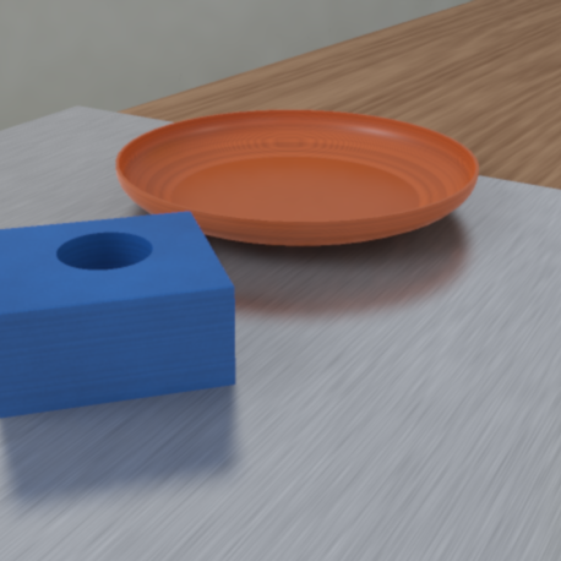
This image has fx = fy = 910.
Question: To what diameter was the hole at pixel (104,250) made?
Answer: about 3.1 cm

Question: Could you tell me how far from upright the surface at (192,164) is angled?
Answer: about 72°

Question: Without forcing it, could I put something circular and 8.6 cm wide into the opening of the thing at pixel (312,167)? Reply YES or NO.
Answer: YES

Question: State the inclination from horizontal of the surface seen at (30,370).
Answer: about 90°

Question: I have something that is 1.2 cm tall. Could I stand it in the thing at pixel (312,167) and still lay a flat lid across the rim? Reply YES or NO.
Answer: YES

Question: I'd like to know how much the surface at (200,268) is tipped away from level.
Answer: about 0°

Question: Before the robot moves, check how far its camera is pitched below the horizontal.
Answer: about 25°

